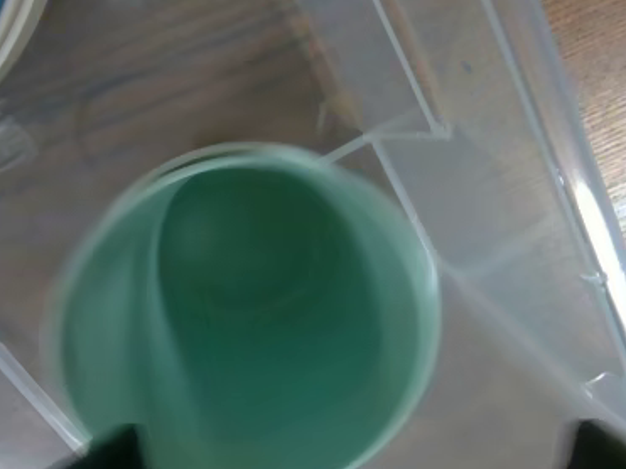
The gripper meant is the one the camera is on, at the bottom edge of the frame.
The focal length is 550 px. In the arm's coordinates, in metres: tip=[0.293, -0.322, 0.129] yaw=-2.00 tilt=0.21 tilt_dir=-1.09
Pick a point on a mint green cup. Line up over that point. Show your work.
Mint green cup: pixel (286, 289)
Spot straight below the gripper: (319, 254)
Error right in the image ≈ -0.013 m
Error up in the image ≈ -0.015 m
Image right, in the arm's axes = (cos(yaw), sin(yaw)) = (cos(-2.00), sin(-2.00)) = (-0.416, -0.909)
Image up, in the arm's axes = (-sin(yaw), cos(yaw)) = (0.909, -0.416)
Move = error right * image right + error up * image up = -0.013 * (-0.416, -0.909) + (-0.015) * (0.909, -0.416) = (-0.008, 0.018) m
Goal = tip + move = (0.293, -0.322) + (-0.008, 0.018) = (0.285, -0.304) m
Distance to move = sqrt((-0.008)^2 + 0.018^2) = 0.01970 m
Already lined up (within 0.02 m)? 0.01970 < 0.02, so yes
